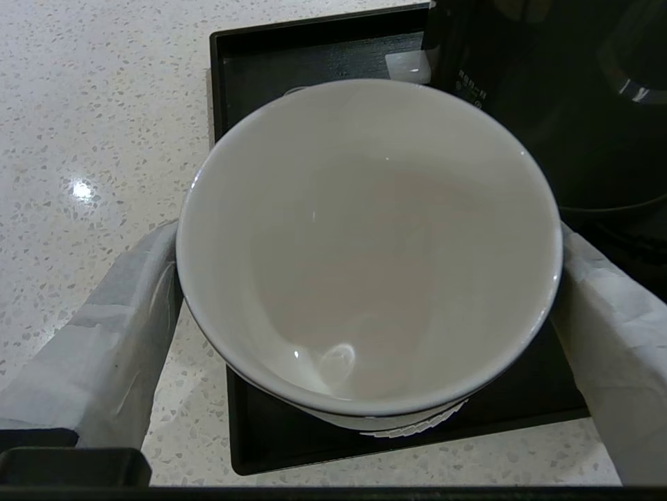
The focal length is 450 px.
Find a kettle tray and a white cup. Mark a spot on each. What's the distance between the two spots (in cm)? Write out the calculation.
Kettle tray: pixel (289, 63), depth ≈ 28.1 cm
White cup: pixel (369, 230), depth ≈ 14.4 cm
Offset across the image ≈ 11.6 cm
Depth offset = 28.1 − 14.4 = 13.7 cm
Straight-line distance = √(offset across the image² + depth offset²) = √(11.6² + 13.7²) = 18.0 cm
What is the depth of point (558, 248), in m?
0.11
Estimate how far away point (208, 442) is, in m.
0.19
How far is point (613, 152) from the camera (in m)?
0.17
